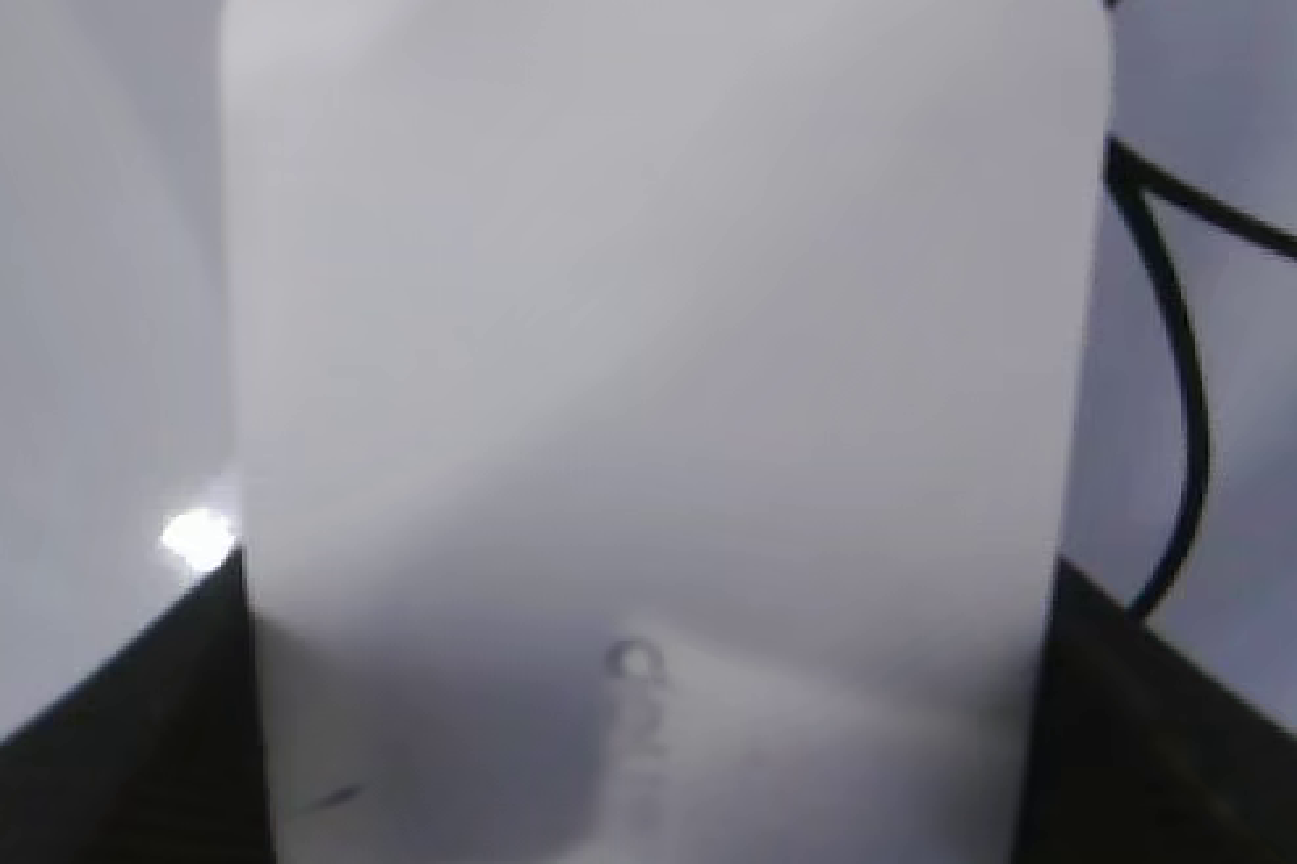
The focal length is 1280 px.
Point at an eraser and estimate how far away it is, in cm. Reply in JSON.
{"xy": [655, 284], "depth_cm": 9.0}
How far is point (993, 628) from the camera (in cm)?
9.5
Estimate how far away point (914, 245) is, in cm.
8.9
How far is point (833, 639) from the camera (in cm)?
9.5
